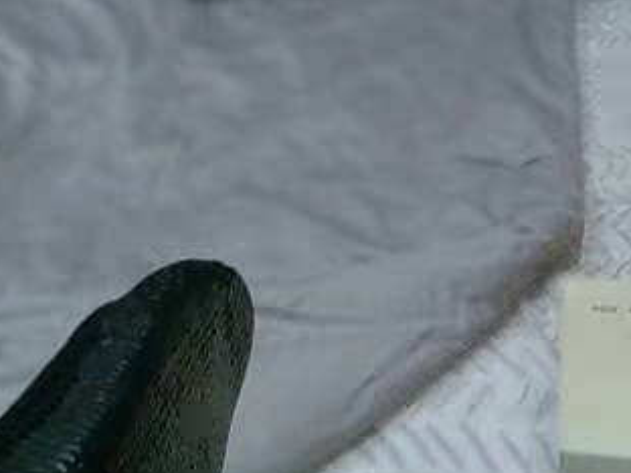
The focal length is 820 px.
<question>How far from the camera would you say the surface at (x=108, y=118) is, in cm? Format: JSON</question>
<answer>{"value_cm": 79.9}</answer>
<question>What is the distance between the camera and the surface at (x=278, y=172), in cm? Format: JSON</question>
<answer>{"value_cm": 67.4}</answer>
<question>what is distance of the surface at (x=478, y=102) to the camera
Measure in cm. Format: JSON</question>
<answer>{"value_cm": 72.7}</answer>
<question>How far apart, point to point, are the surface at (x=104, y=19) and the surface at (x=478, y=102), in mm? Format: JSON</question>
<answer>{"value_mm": 497}</answer>
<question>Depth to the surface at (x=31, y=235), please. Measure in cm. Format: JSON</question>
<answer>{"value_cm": 64.2}</answer>
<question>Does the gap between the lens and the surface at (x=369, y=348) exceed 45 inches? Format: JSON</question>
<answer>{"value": false}</answer>
